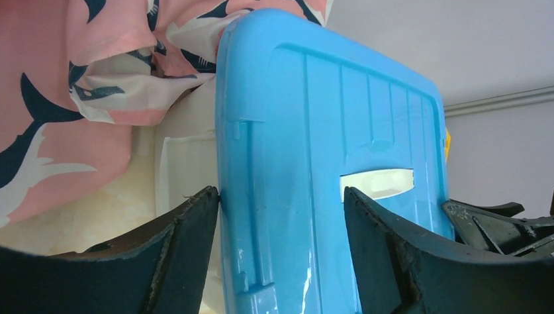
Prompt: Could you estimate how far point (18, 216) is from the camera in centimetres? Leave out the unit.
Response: 20.8

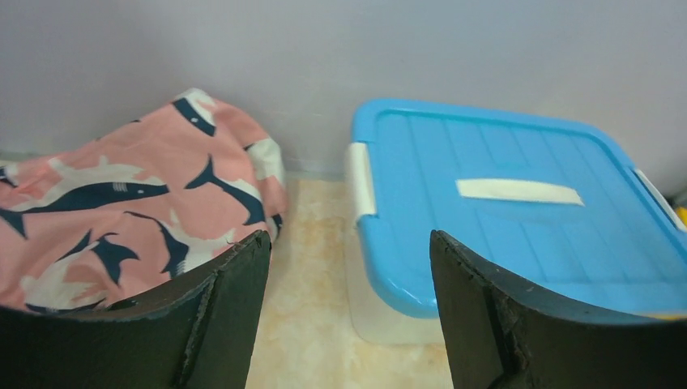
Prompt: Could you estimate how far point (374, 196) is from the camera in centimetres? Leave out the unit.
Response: 29.3

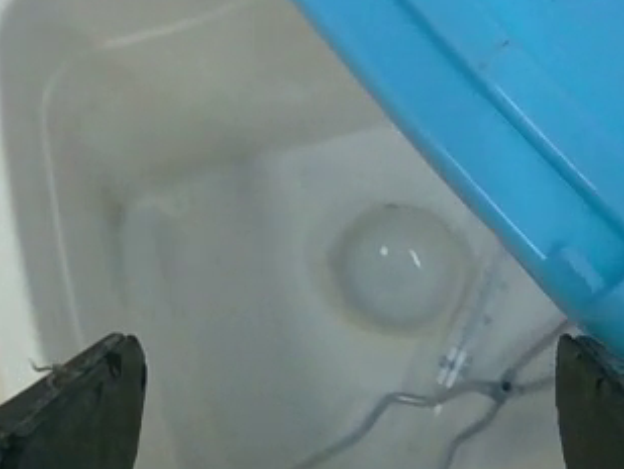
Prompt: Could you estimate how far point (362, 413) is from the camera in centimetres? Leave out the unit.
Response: 42.4

